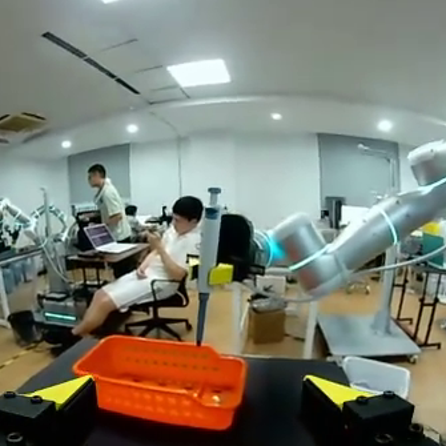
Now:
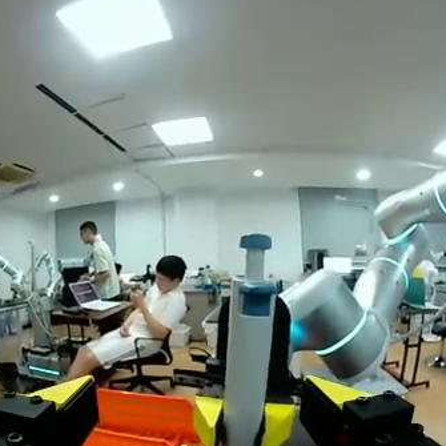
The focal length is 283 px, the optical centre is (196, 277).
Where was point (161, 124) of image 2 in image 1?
[176, 66]
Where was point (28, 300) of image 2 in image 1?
[43, 246]
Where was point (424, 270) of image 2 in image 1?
[442, 229]
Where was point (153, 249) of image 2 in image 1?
[169, 190]
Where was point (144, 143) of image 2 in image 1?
[158, 85]
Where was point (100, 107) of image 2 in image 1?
[111, 50]
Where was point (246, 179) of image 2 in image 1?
[265, 122]
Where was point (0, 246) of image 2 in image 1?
[13, 195]
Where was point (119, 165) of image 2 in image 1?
[132, 108]
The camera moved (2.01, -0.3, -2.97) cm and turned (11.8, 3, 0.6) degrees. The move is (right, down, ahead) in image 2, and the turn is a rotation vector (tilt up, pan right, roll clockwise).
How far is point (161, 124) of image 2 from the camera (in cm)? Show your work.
Match in image 1: (176, 66)
Lens distortion: too large to triangulate
Depth by eye ~ 260.7 cm
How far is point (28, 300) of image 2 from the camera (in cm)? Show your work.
Match in image 1: (43, 246)
Lens distortion: too large to triangulate
Depth by eye ~ 245.9 cm
